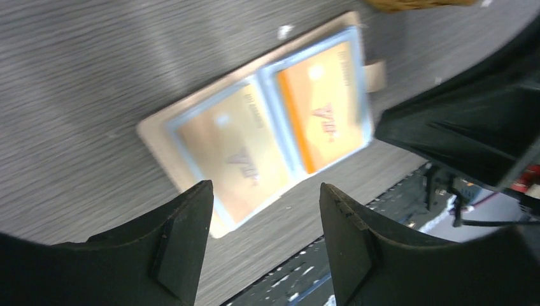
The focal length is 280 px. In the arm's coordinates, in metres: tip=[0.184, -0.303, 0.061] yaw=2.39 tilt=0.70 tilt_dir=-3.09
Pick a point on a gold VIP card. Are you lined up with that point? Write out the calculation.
Gold VIP card: pixel (227, 138)
Spot straight below the gripper: (233, 160)
Error right in the picture ~ -0.003 m
Error up in the picture ~ 0.016 m
Picture right, in the arm's axes = (cos(yaw), sin(yaw)) = (cos(2.39), sin(2.39)) = (-0.731, 0.683)
Picture up, in the arm's axes = (-sin(yaw), cos(yaw)) = (-0.683, -0.731)
Move = error right * picture right + error up * picture up = -0.003 * (-0.731, 0.683) + 0.016 * (-0.683, -0.731) = (-0.009, -0.014) m
Goal = tip + move = (0.184, -0.303) + (-0.009, -0.014) = (0.175, -0.317) m
Distance to move = sqrt((-0.009)**2 + (-0.014)**2) = 0.017 m
Lined up (within 0.02 m)? 0.017 < 0.02, so yes
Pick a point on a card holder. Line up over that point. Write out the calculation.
Card holder: pixel (314, 81)
Spot straight below the gripper: (233, 160)
Error right in the picture ~ 0.058 m
Error up in the picture ~ 0.048 m
Picture right, in the arm's axes = (cos(yaw), sin(yaw)) = (cos(2.39), sin(2.39)) = (-0.731, 0.683)
Picture up, in the arm's axes = (-sin(yaw), cos(yaw)) = (-0.683, -0.731)
Move = error right * picture right + error up * picture up = 0.058 * (-0.731, 0.683) + 0.048 * (-0.683, -0.731) = (-0.075, 0.005) m
Goal = tip + move = (0.184, -0.303) + (-0.075, 0.005) = (0.109, -0.298) m
Distance to move = sqrt((-0.075)**2 + 0.005**2) = 0.075 m
Already lined up (within 0.02 m)? 0.075 >= 0.02, so no
